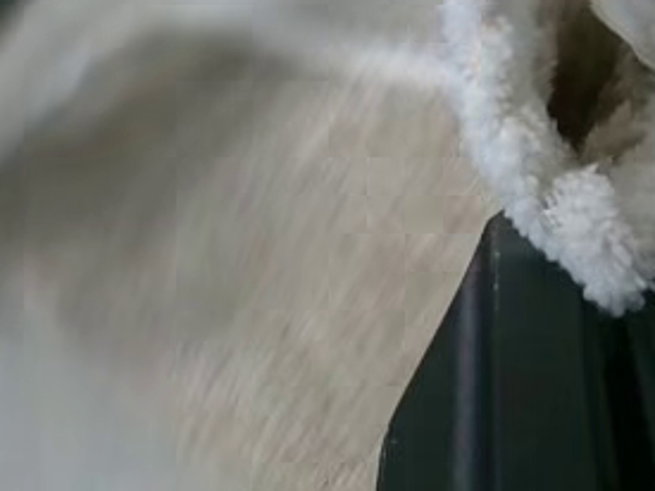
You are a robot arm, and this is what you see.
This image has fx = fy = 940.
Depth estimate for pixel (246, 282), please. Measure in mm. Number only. 247
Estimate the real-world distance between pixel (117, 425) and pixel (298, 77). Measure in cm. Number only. 10.4
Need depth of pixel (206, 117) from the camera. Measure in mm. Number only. 293
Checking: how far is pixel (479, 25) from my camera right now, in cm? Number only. 8.5
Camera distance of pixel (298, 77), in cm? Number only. 27.2
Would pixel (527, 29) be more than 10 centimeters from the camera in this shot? No
